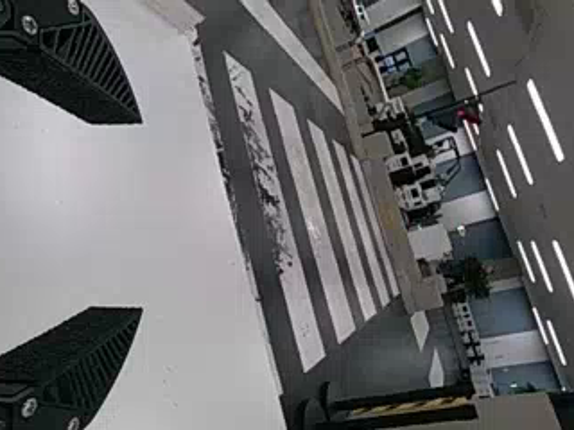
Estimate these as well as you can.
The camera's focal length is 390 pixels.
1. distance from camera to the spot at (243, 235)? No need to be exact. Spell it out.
Two hundred twenty-two centimetres.
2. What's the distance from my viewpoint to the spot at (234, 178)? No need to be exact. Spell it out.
Two hundred thirty-four centimetres.
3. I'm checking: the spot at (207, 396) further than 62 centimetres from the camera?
No.
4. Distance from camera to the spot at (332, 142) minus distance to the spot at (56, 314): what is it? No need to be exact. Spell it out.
Four hundred eighty-three centimetres.
